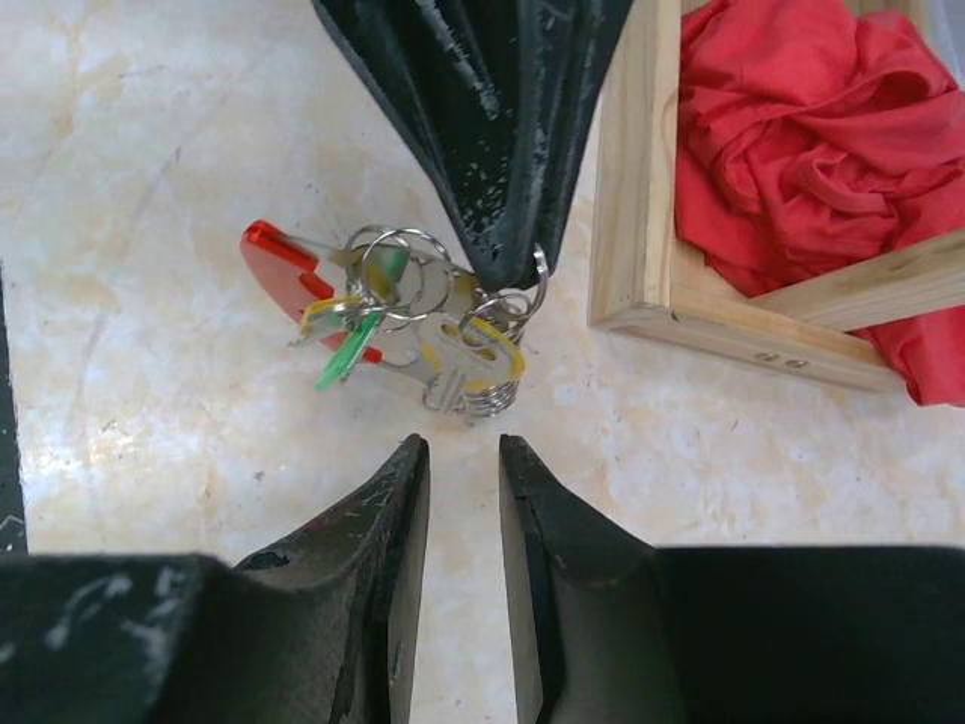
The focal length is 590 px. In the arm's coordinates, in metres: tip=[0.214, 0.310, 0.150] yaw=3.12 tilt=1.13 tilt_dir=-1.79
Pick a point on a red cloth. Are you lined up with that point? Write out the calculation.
Red cloth: at (822, 150)
Going straight down, the gripper lands at: (354, 469)
Error right in the image ≈ 0.233 m
Error up in the image ≈ 0.177 m
Image right, in the arm's axes = (cos(yaw), sin(yaw)) = (cos(3.12), sin(3.12)) = (-1.000, 0.022)
Image up, in the arm's axes = (-sin(yaw), cos(yaw)) = (-0.022, -1.000)
Move = error right × image right + error up × image up = 0.233 × (-1.000, 0.022) + 0.177 × (-0.022, -1.000) = (-0.237, -0.172) m
Goal = tip + move = (0.214, 0.310) + (-0.237, -0.172) = (-0.023, 0.138) m
Distance to move = √((-0.237)² + (-0.172)²) = 0.293 m
Lined up (within 0.02 m)? 0.293 ≥ 0.02, so no
